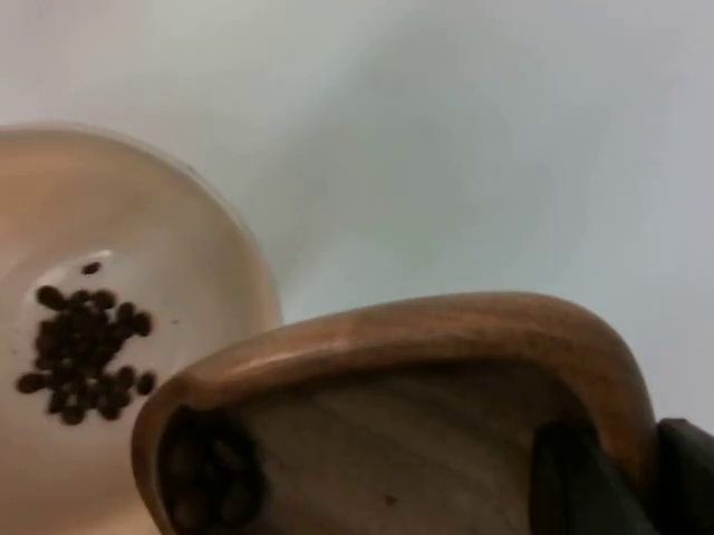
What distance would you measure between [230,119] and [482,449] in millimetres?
275

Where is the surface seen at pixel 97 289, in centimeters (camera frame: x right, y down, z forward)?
(-12.7, 0.1, 33.6)

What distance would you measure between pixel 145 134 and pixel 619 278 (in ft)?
0.879

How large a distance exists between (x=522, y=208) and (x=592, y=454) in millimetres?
288

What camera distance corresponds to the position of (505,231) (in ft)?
1.231

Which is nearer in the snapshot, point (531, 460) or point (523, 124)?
point (531, 460)

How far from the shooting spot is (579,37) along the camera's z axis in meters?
0.385

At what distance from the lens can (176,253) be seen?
13.45 inches

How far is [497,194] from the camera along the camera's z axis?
0.376 m

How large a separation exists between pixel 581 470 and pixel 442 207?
28.3cm

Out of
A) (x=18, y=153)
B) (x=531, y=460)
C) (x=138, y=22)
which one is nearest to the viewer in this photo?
(x=531, y=460)

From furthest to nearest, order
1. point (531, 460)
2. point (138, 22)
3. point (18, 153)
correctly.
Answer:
point (138, 22)
point (18, 153)
point (531, 460)

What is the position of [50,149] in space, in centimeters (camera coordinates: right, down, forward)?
(-13.3, -6.0, 30.0)

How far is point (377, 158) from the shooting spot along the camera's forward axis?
0.369 meters

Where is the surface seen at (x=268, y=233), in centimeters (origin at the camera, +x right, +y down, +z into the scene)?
(-4.7, -2.9, 36.2)

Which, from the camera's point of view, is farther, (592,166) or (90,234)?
(592,166)

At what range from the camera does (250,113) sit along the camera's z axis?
36.3 cm

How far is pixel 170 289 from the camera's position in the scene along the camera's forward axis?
1.123 ft

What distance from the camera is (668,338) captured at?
1.252 feet

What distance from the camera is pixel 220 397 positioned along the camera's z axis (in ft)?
0.394

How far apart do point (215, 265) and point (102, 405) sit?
0.284 feet

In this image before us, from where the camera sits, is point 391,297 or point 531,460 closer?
point 531,460
